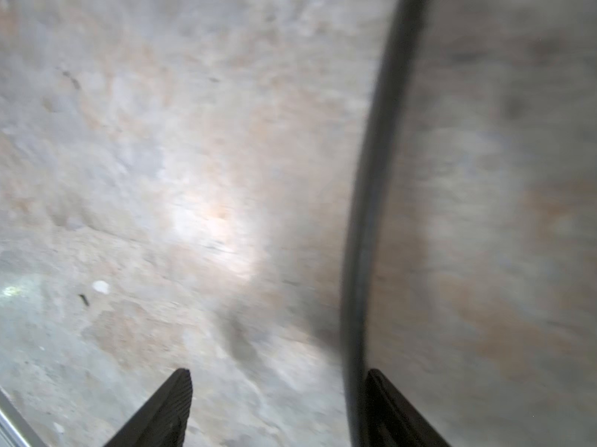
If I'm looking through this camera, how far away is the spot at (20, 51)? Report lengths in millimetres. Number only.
104
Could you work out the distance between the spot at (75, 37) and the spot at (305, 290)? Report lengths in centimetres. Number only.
13.7
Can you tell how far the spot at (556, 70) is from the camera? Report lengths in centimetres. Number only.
8.0
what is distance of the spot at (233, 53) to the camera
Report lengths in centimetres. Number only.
9.2
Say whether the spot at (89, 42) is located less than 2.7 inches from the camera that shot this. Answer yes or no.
No.
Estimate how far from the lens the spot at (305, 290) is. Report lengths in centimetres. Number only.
10.3
